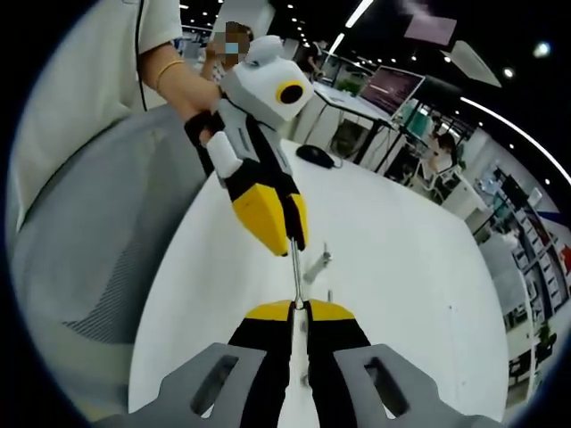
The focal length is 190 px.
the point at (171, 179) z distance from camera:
260 millimeters
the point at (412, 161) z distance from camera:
1960 millimeters
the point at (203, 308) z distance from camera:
187 millimeters
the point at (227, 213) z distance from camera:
294 millimeters
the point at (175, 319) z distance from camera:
163 millimeters
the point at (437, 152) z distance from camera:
1644 millimeters
